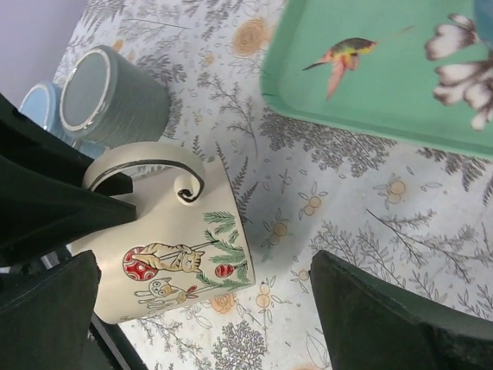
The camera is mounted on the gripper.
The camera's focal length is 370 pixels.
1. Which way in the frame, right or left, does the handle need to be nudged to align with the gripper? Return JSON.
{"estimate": "right"}
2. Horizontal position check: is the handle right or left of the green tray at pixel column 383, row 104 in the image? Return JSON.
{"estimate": "left"}
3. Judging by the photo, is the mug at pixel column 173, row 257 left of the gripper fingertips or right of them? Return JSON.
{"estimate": "left"}
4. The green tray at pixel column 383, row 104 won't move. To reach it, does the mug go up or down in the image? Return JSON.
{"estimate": "up"}
